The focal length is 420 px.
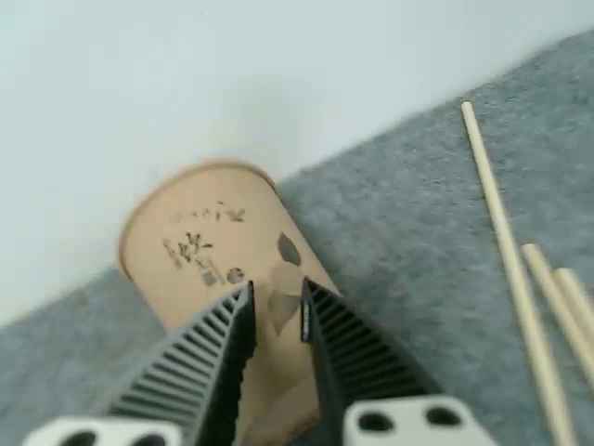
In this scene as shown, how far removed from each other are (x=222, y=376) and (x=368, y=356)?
0.032 m

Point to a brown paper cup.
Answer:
(208, 232)

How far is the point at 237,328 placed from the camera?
106mm

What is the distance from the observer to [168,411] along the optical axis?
80mm

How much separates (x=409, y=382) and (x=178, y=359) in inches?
1.93

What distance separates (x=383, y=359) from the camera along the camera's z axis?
92mm

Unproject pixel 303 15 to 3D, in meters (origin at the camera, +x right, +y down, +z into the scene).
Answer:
(0.009, -0.105, 0.219)

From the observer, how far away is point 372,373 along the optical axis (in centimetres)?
8.8

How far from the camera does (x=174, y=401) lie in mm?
82

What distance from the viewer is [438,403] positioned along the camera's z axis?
7.7cm

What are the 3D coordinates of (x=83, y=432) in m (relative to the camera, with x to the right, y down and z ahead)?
(-0.034, 0.036, 0.071)

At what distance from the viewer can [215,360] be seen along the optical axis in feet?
0.306

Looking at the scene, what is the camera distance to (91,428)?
0.071m
